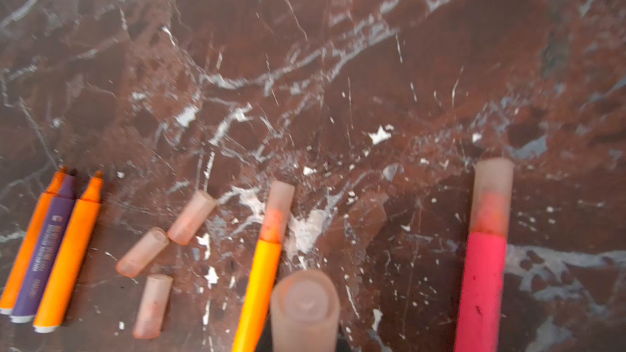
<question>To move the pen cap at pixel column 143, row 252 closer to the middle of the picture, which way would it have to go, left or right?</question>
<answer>Right.</answer>
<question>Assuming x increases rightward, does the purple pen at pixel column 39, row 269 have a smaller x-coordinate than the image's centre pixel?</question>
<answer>Yes.</answer>
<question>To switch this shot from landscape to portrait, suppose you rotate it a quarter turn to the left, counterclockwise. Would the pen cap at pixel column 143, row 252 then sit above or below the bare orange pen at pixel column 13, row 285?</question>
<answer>Above.</answer>
